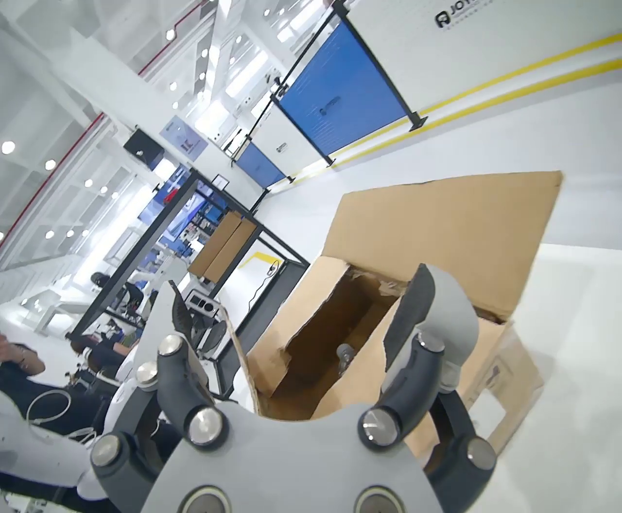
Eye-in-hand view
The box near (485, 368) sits 0.17m from the camera.
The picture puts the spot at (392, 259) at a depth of 0.28m.
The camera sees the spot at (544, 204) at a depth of 0.16m.
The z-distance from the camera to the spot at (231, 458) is 0.06m.
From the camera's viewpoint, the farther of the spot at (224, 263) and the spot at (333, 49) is the spot at (333, 49).
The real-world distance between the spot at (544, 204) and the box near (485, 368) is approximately 0.13m.
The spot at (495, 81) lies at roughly 1.47m from the camera.
